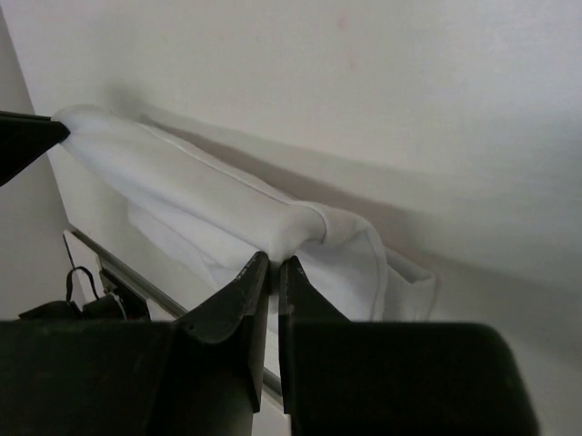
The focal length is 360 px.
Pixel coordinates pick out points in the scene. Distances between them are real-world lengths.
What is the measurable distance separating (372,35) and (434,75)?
3.8 centimetres

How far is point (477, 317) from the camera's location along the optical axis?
0.607 feet

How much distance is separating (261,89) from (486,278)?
0.178 m

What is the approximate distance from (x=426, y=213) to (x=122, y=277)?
1.811 ft

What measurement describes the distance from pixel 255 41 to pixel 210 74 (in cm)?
5.8

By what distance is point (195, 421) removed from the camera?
4.9cm

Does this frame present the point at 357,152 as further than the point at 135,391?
Yes

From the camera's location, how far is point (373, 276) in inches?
7.95

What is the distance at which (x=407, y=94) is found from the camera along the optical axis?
0.172 meters

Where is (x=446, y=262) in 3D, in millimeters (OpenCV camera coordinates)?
(82, 21, 188)

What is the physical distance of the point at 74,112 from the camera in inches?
13.02

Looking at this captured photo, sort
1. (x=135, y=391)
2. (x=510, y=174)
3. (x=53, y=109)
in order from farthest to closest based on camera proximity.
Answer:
(x=53, y=109) → (x=510, y=174) → (x=135, y=391)

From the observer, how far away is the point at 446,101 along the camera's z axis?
16.1cm

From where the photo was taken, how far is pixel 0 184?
327mm

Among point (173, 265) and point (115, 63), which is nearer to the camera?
point (115, 63)

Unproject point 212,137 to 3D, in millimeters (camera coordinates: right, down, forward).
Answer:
(-66, -72, 298)

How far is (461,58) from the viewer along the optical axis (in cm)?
15.1

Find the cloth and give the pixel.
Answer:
[182, 181]
